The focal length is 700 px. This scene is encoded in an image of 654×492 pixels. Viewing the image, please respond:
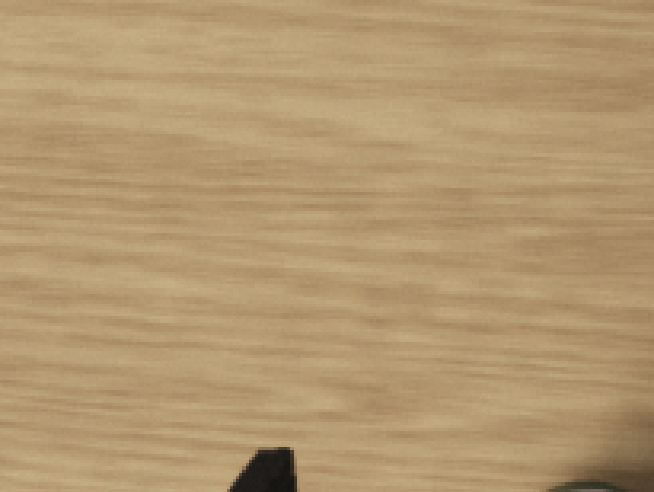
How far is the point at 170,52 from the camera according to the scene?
12.13 inches

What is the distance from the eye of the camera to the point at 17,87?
12.83 inches

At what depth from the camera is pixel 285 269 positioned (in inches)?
10.99

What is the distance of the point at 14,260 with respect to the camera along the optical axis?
1.030 ft
